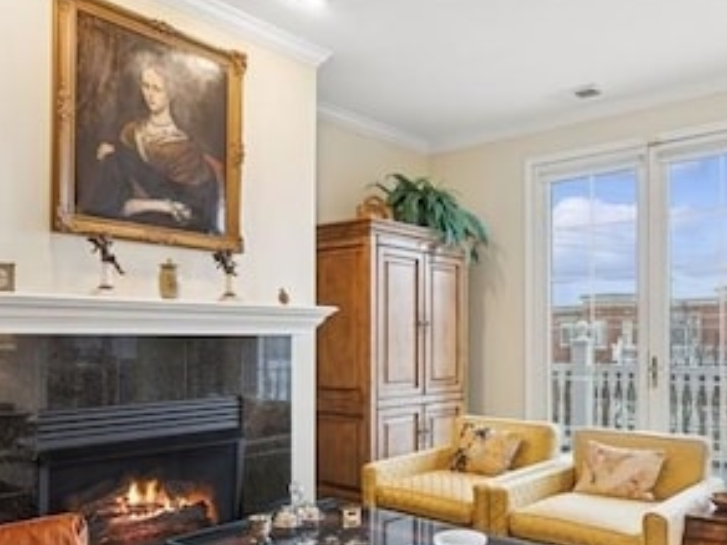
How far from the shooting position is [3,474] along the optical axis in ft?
9.77

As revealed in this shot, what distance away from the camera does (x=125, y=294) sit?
347 cm

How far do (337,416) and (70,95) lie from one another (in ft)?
8.06

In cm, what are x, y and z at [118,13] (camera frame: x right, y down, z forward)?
(-109, -117, 352)

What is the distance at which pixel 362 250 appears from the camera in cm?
471

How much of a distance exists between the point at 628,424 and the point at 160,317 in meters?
3.28

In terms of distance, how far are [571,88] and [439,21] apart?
136 cm

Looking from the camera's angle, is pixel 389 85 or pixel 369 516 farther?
pixel 389 85

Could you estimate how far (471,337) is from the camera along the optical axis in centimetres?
580

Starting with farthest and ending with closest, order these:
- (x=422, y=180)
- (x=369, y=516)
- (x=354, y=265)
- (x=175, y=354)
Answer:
(x=422, y=180) > (x=354, y=265) > (x=175, y=354) > (x=369, y=516)

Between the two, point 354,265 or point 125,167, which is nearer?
point 125,167

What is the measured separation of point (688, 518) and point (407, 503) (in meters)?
1.48

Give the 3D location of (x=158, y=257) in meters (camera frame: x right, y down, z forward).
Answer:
(-0.97, -0.06, 3.62)

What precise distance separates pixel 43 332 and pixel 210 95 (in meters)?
1.48

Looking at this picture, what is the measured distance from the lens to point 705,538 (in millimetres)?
2575

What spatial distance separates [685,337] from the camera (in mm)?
4534

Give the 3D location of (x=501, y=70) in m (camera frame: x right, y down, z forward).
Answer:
(0.92, -1.29, 4.60)

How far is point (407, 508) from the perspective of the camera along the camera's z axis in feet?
12.0

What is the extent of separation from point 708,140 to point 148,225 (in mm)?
3532

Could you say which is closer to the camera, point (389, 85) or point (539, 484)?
point (539, 484)

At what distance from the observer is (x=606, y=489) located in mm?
3314

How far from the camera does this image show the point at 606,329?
499 centimetres

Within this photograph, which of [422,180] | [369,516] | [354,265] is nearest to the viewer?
[369,516]
